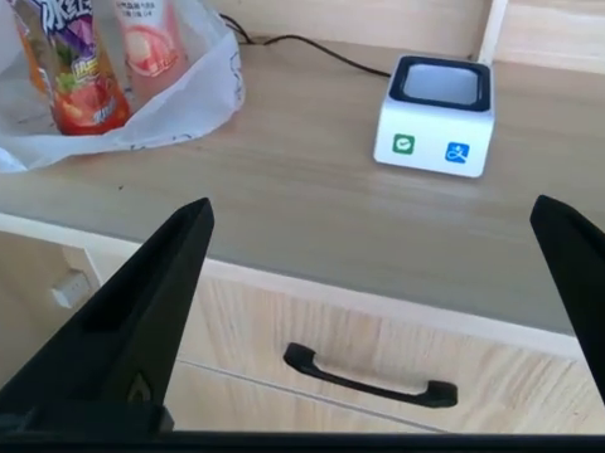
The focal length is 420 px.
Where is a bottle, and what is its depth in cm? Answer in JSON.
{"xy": [158, 63], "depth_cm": 40.6}
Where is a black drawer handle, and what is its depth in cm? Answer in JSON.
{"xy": [440, 397], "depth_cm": 30.6}
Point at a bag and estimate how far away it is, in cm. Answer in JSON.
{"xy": [3, 137], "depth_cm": 32.1}
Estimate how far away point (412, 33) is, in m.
0.609
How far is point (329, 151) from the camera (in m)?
0.382
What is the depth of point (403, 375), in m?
0.309
